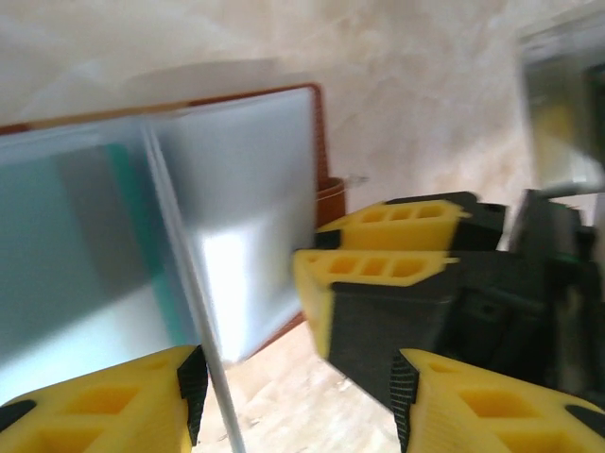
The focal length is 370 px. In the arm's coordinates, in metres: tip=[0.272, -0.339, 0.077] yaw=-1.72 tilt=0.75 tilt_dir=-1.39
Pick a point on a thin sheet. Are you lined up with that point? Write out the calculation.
Thin sheet: pixel (198, 292)
Where the gripper would land if it went straight down: (208, 304)
Error right in the picture ≈ -0.004 m
Error up in the picture ≈ 0.004 m
Picture right, in the arm's axes = (cos(yaw), sin(yaw)) = (cos(-1.72), sin(-1.72)) = (-0.149, -0.989)
Picture up, in the arm's axes = (-sin(yaw), cos(yaw)) = (0.989, -0.149)
Move = error right × picture right + error up × picture up = -0.004 × (-0.149, -0.989) + 0.004 × (0.989, -0.149) = (0.005, 0.003) m
New position = tip + move = (0.272, -0.339) + (0.005, 0.003) = (0.277, -0.336) m
Distance to move = √(0.005² + 0.003²) = 0.006 m
Lined up (within 0.02 m)? 0.006 < 0.02, so yes
